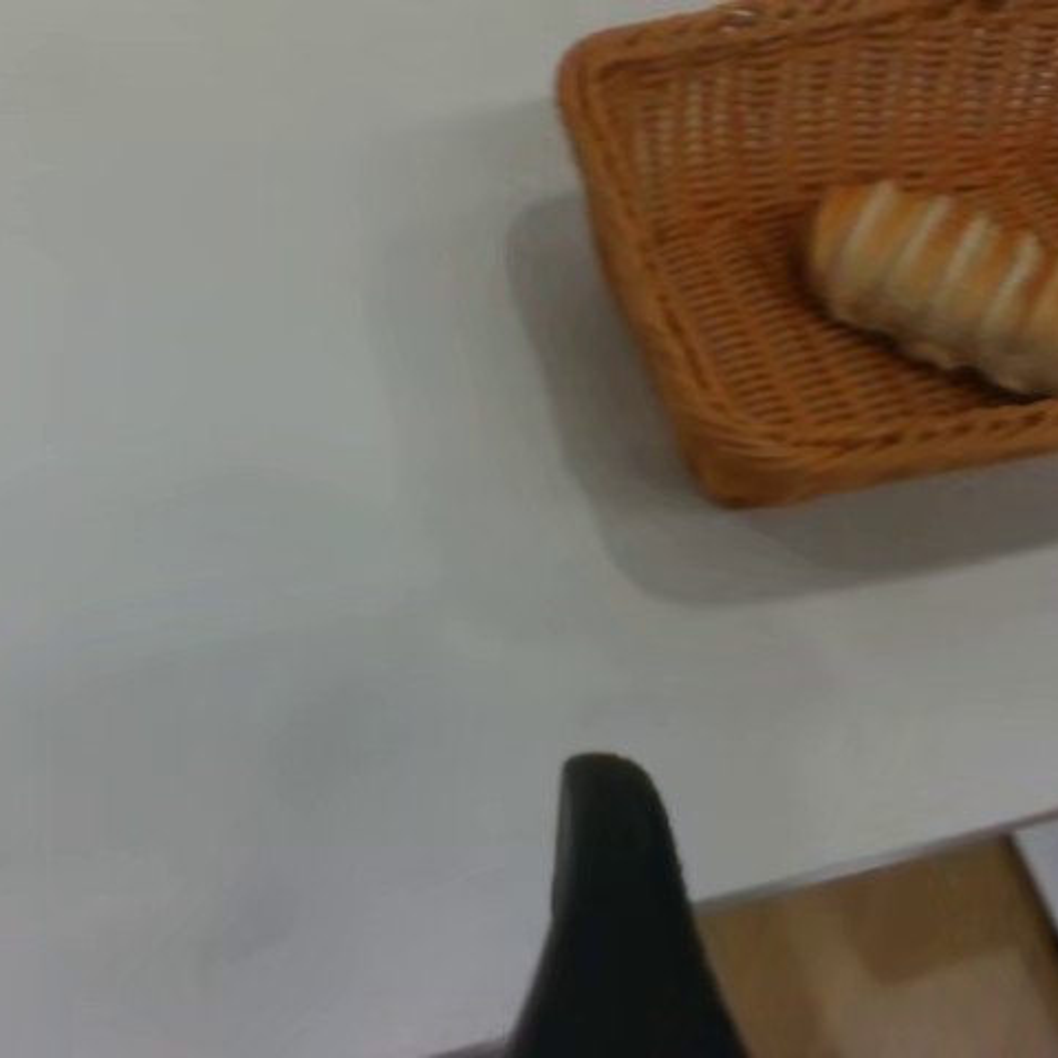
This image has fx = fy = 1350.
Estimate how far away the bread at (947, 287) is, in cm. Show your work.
Physical size ≈ 5.8 cm
Opposite edges: (924, 360), (973, 207)
Size in the image = √((973 - 924)² + (360 - 207)²) = 161 px
Distance from the camera = focal length · physical size / size in the image = 1350 · 5.8 / 161 = 48.6 cm
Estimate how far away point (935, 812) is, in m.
0.455
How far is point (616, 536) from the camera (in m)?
0.504
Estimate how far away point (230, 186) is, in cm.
58.2
